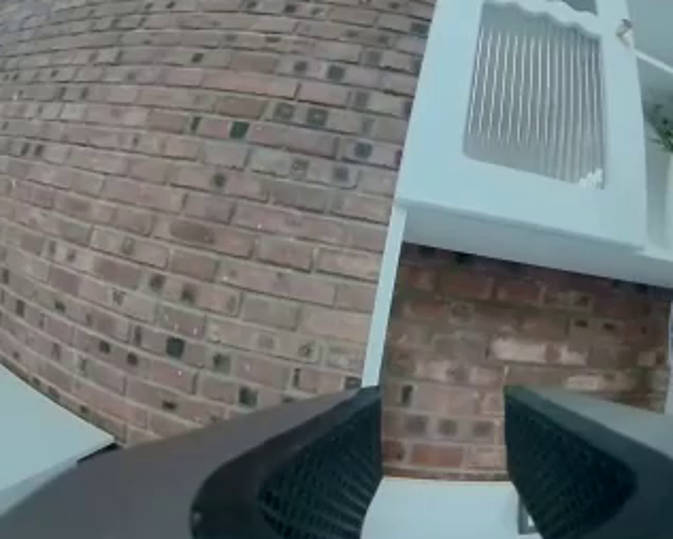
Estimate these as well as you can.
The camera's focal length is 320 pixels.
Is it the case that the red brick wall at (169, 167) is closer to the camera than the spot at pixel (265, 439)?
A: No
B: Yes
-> A: No
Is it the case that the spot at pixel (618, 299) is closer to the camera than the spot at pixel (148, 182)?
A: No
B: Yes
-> B: Yes
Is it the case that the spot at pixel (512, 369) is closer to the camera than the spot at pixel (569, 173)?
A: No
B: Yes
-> A: No
